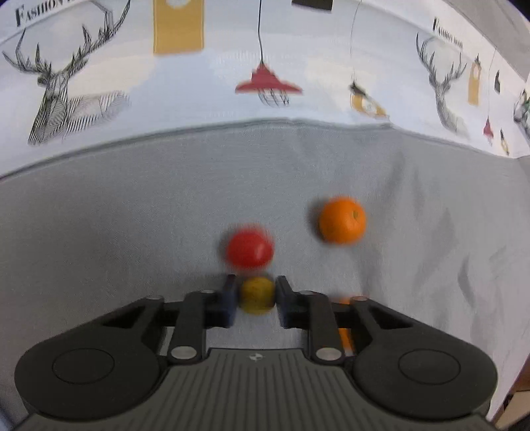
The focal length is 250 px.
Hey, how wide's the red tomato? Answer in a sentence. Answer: Edge to edge, the red tomato spans 31 mm.
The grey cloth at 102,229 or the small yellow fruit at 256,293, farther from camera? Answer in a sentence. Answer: Between the small yellow fruit at 256,293 and the grey cloth at 102,229, the one that lies farther from the camera is the grey cloth.
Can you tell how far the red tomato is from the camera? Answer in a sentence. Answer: The depth of the red tomato is 156 mm.
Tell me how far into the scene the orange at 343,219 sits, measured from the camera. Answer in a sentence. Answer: The camera's distance to the orange at 343,219 comes out to 173 mm.
